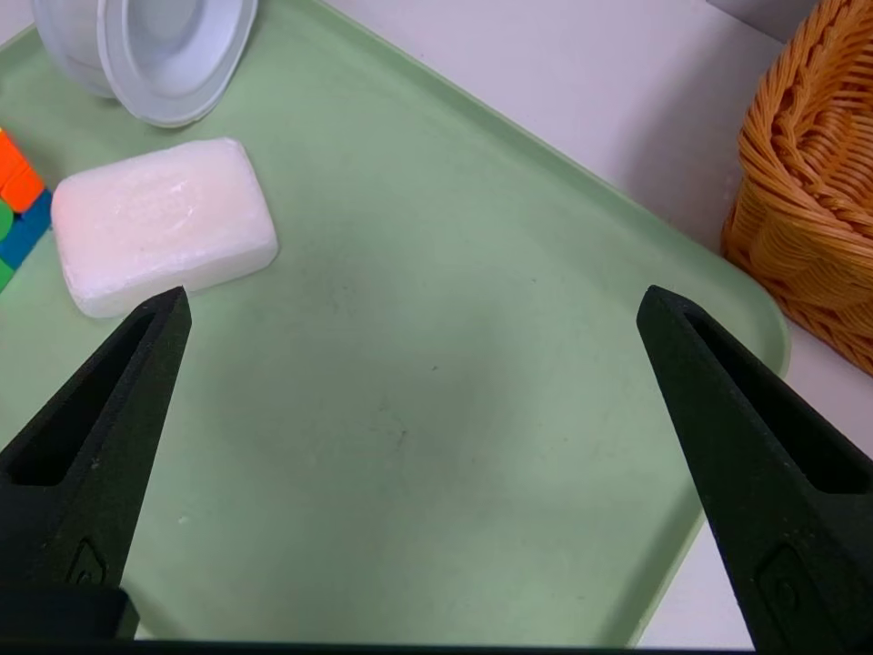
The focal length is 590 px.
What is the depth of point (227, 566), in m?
0.220
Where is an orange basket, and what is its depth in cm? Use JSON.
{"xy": [831, 228], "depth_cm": 18.9}
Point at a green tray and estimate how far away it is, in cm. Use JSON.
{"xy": [423, 485], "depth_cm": 23.4}
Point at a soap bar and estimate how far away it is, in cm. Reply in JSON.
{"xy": [160, 215], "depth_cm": 24.0}
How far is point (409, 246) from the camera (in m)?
0.273
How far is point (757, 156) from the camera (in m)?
0.198
